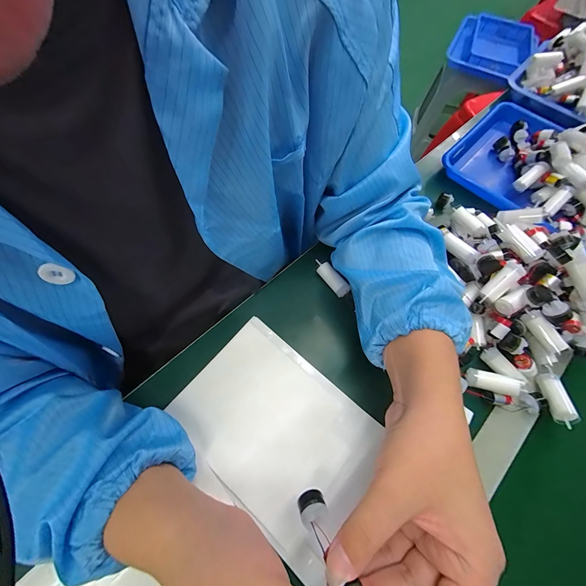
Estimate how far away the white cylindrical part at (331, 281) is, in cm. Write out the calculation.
Endpoints: (316, 259), (347, 294)
True size: about 6.2 cm
Size in the image = sqrt((347 - 316)^2 + (294 - 259)^2) = 47 px
Focal length: about 270 px
Depth = focal length * true size / size in the image = 270 * 6.2 / 47 = 35.6 cm
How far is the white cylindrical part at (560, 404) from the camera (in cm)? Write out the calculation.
Endpoints: (541, 373), (571, 429)
True size: about 7.0 cm
Size in the image = sqrt((571 - 541)^2 + (429 - 373)^2) = 64 px
Depth = focal length * true size / size in the image = 270 * 7.0 / 64 = 29.5 cm
